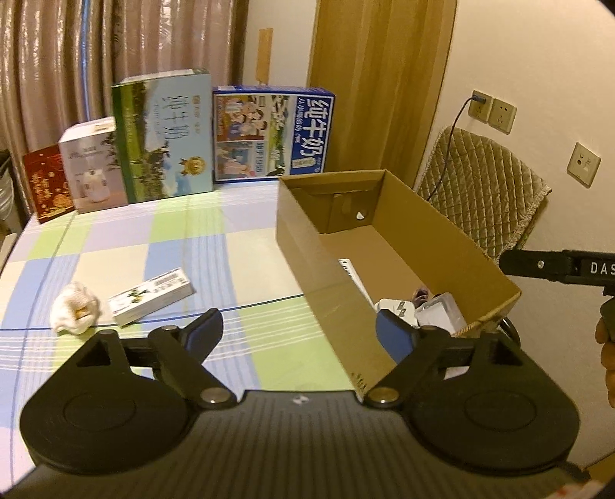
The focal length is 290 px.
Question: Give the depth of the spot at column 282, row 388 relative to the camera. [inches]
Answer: About 12.2 inches.

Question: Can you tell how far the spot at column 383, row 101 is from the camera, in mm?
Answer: Close to 774 millimeters.

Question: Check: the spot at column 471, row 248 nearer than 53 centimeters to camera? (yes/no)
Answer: Yes

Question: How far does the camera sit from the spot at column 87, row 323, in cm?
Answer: About 31.0 centimeters from the camera.

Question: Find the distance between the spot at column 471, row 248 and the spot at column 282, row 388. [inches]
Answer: Roughly 12.4 inches.

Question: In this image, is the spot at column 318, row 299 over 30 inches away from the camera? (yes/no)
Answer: No

